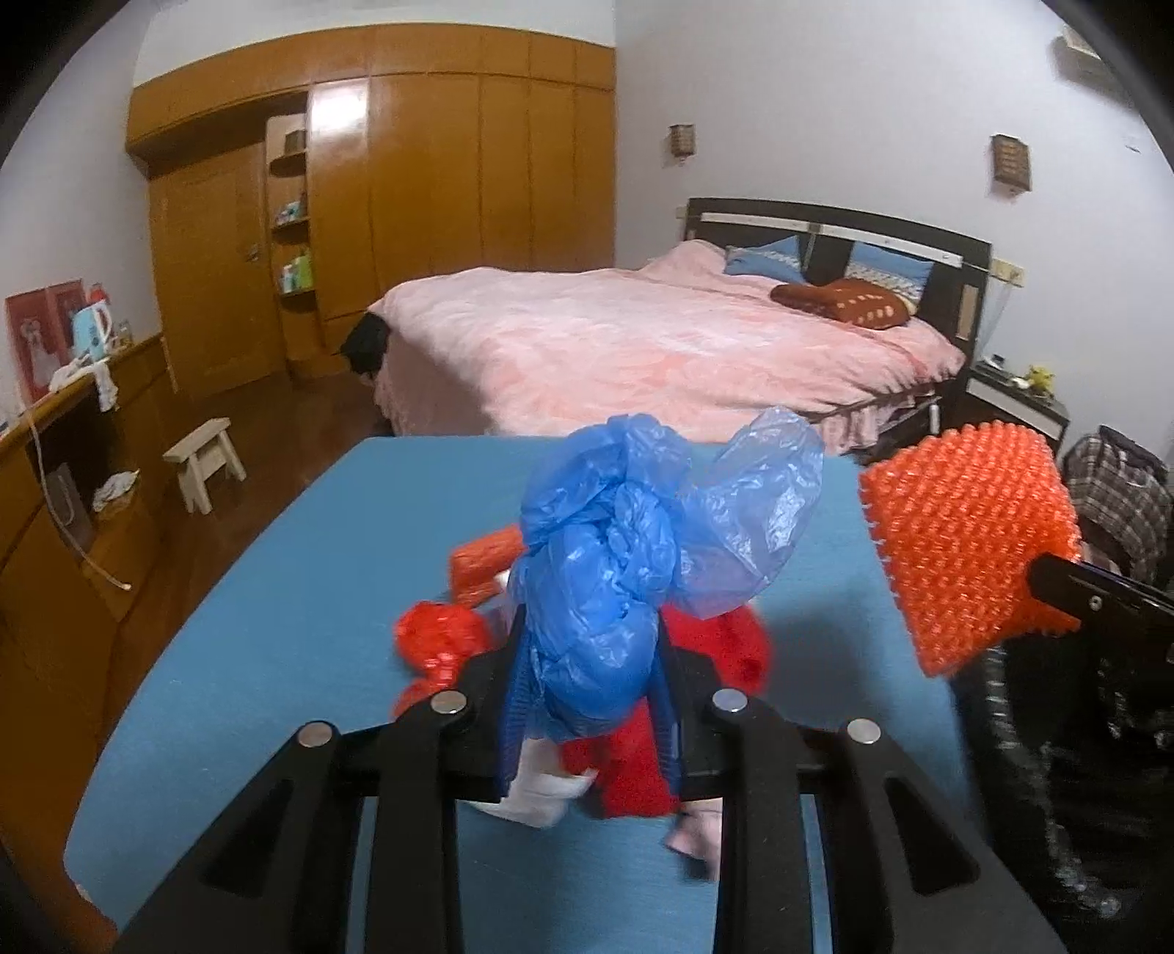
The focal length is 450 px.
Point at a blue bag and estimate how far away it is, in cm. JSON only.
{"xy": [629, 528], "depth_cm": 10.8}
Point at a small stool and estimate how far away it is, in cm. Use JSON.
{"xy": [205, 448], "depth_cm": 124.5}
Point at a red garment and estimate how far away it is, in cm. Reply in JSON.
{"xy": [629, 783], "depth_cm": 16.4}
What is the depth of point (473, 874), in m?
0.146
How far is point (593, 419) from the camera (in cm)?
58.9
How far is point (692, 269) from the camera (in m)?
2.120
